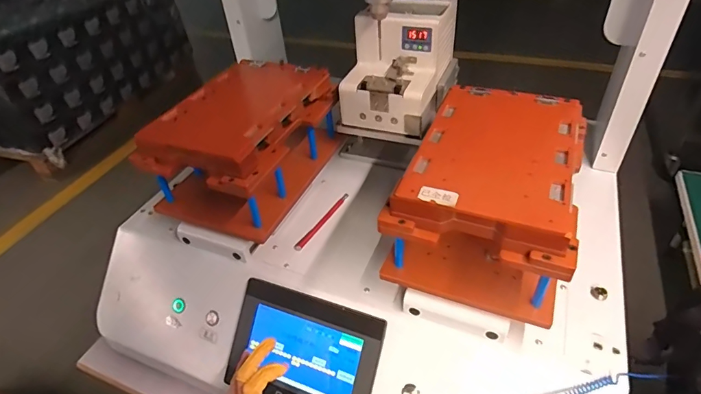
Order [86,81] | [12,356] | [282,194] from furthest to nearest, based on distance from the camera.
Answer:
[86,81] → [12,356] → [282,194]

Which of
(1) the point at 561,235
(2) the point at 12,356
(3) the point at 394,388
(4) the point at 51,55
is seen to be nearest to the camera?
(1) the point at 561,235

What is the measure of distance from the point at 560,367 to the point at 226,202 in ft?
1.52

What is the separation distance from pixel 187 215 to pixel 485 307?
0.43m

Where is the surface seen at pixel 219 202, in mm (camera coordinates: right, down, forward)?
(-187, 7, 605)

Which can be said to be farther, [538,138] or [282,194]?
[282,194]

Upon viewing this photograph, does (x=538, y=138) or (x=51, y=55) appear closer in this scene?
(x=538, y=138)

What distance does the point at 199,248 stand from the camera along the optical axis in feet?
2.03

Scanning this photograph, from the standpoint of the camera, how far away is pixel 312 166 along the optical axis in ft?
2.21

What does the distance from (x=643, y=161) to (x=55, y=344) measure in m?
2.41

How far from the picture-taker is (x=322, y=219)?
65.0cm

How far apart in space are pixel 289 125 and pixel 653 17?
495 millimetres

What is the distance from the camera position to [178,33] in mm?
2535

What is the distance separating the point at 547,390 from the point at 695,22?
1.64 meters

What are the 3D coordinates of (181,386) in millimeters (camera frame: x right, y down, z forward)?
(-266, 298, 667)

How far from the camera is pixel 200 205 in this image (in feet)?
2.02

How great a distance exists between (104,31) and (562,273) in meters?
2.30

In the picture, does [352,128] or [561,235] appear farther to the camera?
[352,128]

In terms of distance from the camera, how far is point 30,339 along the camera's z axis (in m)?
1.51

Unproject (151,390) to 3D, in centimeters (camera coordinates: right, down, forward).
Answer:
(-31.3, 30.4, 66.6)

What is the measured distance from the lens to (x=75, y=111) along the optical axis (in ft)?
6.43

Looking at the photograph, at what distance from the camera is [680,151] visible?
5.630 ft

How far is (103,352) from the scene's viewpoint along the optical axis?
0.71 meters
